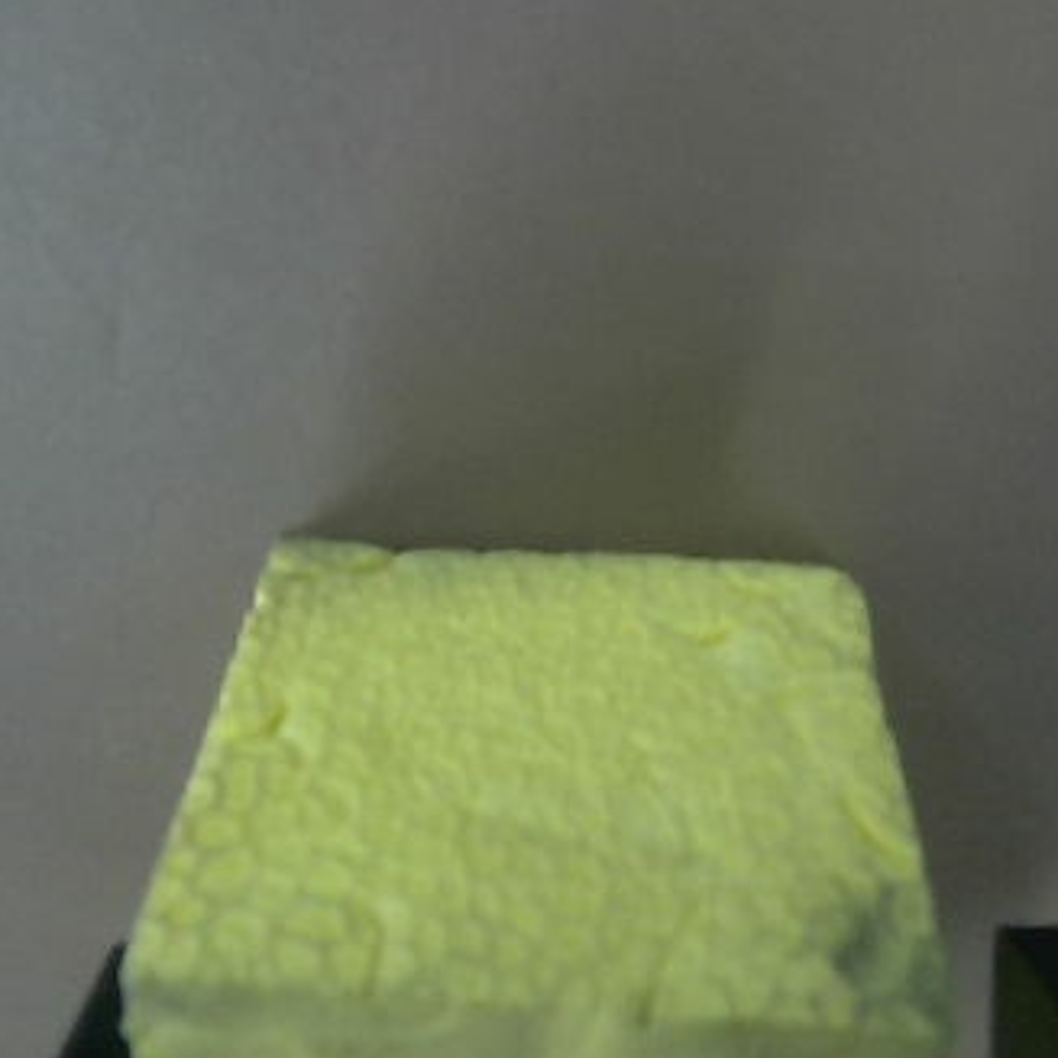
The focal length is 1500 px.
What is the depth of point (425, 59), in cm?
13.1
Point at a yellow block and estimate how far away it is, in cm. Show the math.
Location: (548, 849)
Endpoints: (156, 871), (926, 871)
Apparent size = 926 - 156 = 770 px
Physical size ~ 5.9 cm
Distance from the camera = focal length * physical size / apparent size = 1500 * 5.9 / 770 = 11.5 cm
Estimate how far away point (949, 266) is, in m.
0.136
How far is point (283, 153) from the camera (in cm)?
13.6
